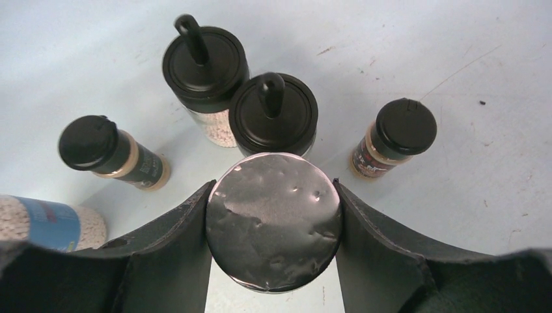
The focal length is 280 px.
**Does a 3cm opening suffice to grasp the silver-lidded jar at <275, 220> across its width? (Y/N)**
N

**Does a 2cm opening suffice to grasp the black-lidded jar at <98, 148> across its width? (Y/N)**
N

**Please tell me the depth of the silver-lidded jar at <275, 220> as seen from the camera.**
around 11.1cm

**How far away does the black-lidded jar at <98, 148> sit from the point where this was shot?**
around 19.1cm

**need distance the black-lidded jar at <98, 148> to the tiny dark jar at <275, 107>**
around 12.5cm

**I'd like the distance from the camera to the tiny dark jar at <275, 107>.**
around 17.2cm

